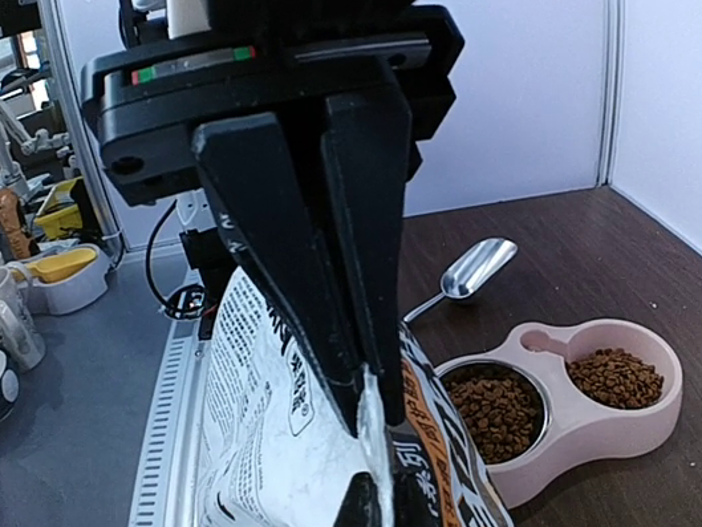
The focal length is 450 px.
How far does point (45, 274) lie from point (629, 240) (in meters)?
0.992

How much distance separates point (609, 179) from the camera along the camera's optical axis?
2.796ft

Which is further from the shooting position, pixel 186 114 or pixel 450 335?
pixel 450 335

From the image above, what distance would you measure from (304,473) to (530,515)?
0.942 ft

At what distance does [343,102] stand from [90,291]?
731mm

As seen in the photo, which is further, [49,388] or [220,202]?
[49,388]

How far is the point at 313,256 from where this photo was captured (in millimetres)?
97

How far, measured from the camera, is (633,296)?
21.08 inches

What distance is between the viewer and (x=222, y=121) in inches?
3.53

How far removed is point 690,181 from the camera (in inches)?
24.00

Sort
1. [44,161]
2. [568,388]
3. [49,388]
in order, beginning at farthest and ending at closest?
[44,161]
[49,388]
[568,388]

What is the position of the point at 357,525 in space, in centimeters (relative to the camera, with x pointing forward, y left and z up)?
(7.1, -0.1, -4.6)

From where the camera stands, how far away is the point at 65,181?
1.139 metres

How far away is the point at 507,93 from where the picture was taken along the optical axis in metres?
0.759

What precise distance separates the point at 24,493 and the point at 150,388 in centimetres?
21.1

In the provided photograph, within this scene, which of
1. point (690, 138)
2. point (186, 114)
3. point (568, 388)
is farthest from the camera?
point (690, 138)

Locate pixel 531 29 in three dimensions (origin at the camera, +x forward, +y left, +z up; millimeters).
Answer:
(700, -326, 427)

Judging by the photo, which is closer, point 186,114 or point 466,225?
point 186,114

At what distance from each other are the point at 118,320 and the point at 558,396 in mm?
607

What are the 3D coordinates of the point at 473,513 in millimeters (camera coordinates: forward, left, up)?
(153, -46, -98)

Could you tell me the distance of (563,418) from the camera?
348 mm

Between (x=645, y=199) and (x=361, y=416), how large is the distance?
877 millimetres

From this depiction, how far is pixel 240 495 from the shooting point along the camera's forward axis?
0.583 ft
